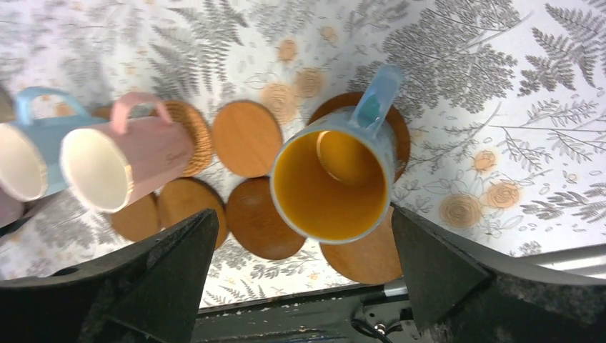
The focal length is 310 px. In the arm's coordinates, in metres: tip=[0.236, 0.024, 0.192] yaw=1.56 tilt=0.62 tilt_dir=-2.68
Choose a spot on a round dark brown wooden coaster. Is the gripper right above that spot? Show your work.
Round dark brown wooden coaster: pixel (259, 229)
Spot straight below the gripper: (361, 135)
Offset right in the picture ~ -0.118 m
Offset up in the picture ~ -0.123 m
Picture right, in the arm's axes = (cos(yaw), sin(yaw)) = (cos(1.56), sin(1.56)) = (0.011, 1.000)
Picture up, in the arm's axes = (-sin(yaw), cos(yaw)) = (-1.000, 0.011)
Move = offset right * picture right + offset up * picture up = -0.118 * (0.011, 1.000) + (-0.123) * (-1.000, 0.011) = (0.122, -0.119) m
Goal = tip + move = (0.236, 0.024) + (0.122, -0.119) = (0.358, -0.095) m
Distance to move = sqrt(0.122**2 + (-0.119)**2) = 0.170 m
Lined up (within 0.02 m)? 0.170 >= 0.02, so no
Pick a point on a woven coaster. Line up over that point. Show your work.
Woven coaster: pixel (186, 114)
Spot straight below the gripper: (361, 135)
Offset right in the picture ~ -0.209 m
Offset up in the picture ~ 0.014 m
Picture right, in the arm's axes = (cos(yaw), sin(yaw)) = (cos(1.56), sin(1.56)) = (0.011, 1.000)
Picture up, in the arm's axes = (-sin(yaw), cos(yaw)) = (-1.000, 0.011)
Move = offset right * picture right + offset up * picture up = -0.209 * (0.011, 1.000) + 0.014 * (-1.000, 0.011) = (-0.016, -0.209) m
Goal = tip + move = (0.236, 0.024) + (-0.016, -0.209) = (0.220, -0.185) m
Distance to move = sqrt((-0.016)**2 + (-0.209)**2) = 0.210 m
Lined up before the move (within 0.02 m)? 0.210 >= 0.02, so no
